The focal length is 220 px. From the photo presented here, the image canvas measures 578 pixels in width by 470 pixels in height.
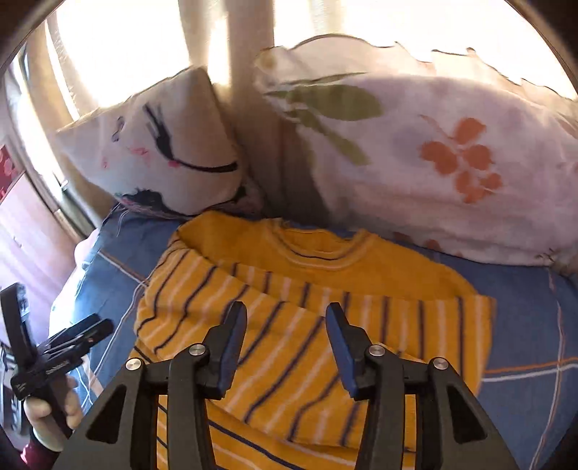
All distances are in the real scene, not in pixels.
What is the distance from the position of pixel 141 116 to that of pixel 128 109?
0.097ft

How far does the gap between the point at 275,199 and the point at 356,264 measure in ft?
0.598

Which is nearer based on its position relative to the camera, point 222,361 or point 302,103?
point 222,361

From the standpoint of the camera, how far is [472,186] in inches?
5.27

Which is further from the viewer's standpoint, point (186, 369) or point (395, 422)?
point (186, 369)

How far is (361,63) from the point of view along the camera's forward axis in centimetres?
12.2

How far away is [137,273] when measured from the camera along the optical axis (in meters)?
0.321

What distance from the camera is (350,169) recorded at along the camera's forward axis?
197mm

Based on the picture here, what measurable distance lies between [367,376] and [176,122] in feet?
0.707

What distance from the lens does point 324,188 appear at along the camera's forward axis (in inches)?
9.74

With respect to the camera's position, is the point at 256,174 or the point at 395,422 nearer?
the point at 395,422

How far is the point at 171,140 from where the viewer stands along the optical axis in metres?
0.171

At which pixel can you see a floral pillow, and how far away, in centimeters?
(434, 163), 14.2 centimeters

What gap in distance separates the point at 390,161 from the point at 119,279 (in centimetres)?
44.3

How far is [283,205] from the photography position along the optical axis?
1.195 ft

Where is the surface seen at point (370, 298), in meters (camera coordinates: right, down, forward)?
(0.083, 0.049, 0.204)

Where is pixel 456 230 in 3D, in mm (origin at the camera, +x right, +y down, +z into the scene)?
(181, -20, 185)

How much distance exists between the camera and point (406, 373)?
63 millimetres
